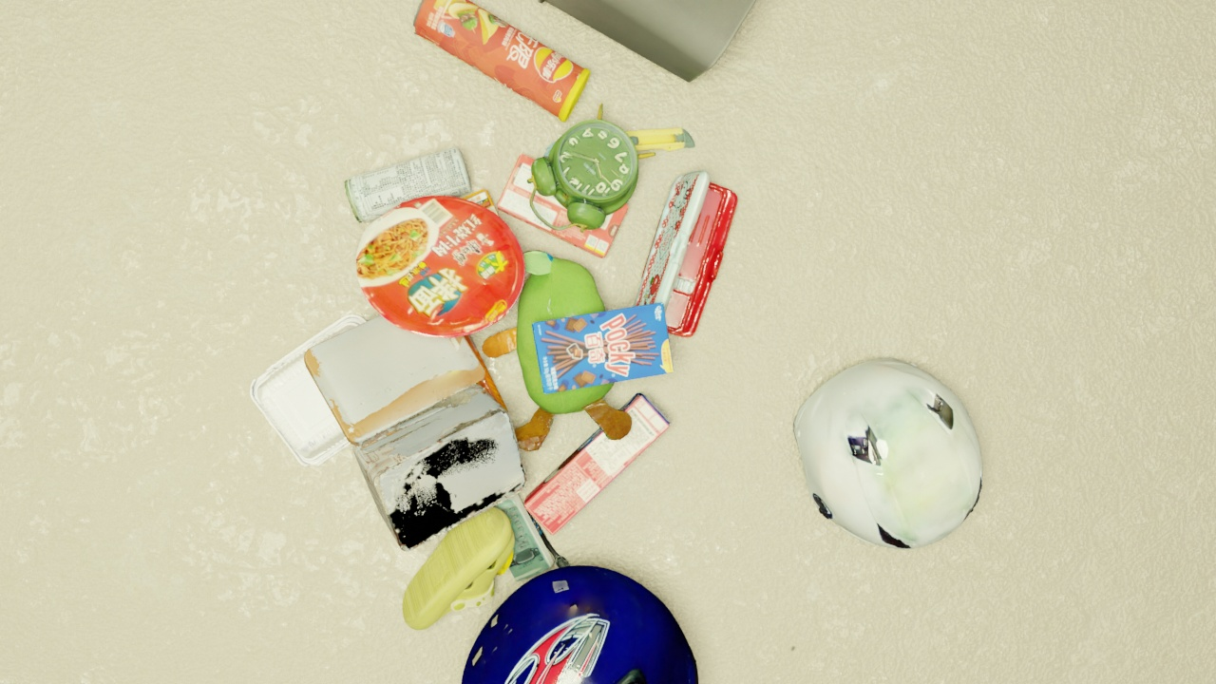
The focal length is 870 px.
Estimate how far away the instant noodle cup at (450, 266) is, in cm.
103.1
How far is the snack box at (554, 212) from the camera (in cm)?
111.0
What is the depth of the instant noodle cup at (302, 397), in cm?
108.2
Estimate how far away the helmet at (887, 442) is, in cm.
109.8
